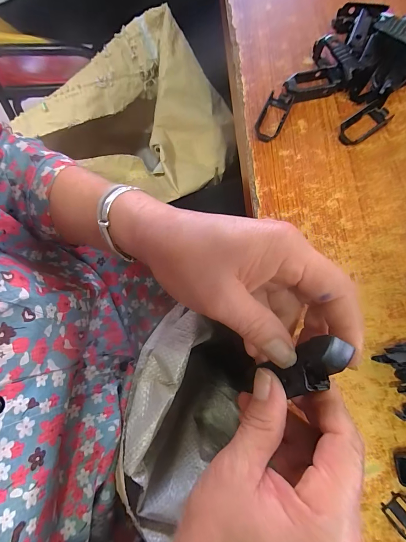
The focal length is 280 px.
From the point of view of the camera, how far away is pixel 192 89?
447mm

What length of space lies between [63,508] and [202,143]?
1.540ft

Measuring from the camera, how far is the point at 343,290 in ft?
0.516

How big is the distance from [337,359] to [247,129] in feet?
0.697

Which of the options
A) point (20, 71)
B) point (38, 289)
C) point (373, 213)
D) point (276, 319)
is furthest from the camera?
point (20, 71)

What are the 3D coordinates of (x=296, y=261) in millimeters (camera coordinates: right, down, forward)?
(49, -5, 155)

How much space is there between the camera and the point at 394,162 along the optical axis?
26.7 centimetres

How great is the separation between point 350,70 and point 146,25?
1.033 feet

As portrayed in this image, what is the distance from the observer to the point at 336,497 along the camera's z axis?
128mm

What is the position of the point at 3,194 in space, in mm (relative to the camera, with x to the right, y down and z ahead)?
(-170, -64, 234)

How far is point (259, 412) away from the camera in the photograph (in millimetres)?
162

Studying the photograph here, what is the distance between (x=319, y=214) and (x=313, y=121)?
9.5cm

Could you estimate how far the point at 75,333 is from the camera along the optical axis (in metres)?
0.246

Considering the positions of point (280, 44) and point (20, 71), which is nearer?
point (280, 44)

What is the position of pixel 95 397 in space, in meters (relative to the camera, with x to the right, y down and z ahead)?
(-0.109, 0.128, 0.277)

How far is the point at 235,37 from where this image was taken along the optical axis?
0.972 feet

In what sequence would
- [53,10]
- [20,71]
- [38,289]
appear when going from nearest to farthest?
1. [38,289]
2. [53,10]
3. [20,71]

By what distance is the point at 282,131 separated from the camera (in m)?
0.269

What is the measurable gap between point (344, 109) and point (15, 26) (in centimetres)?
65.5

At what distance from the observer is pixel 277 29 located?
0.298 metres

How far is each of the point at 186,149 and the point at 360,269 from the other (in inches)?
12.84

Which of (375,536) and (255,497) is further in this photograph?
(375,536)

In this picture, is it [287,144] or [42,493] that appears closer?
[42,493]
